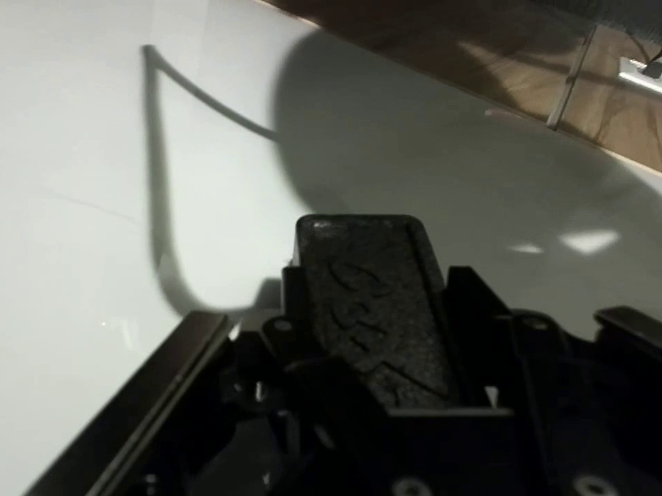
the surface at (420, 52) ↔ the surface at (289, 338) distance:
50.1 centimeters
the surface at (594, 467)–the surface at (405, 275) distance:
9.8 centimeters
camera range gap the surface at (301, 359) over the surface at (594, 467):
2.9 centimeters
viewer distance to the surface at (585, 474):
7.5 centimeters
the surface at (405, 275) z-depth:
17.0 centimeters
